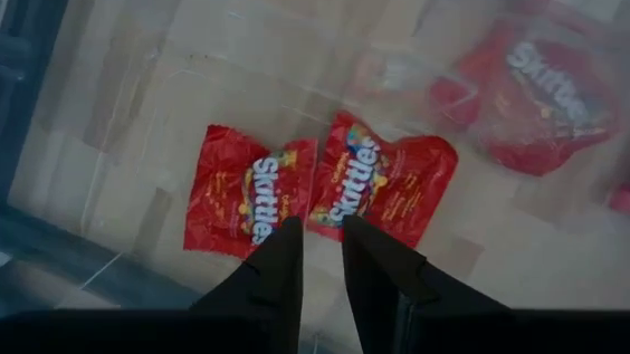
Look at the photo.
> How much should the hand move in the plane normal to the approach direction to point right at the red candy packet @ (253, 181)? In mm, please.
Left by 28 mm, down by 21 mm.
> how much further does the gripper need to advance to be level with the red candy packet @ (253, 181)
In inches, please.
3.7 in.
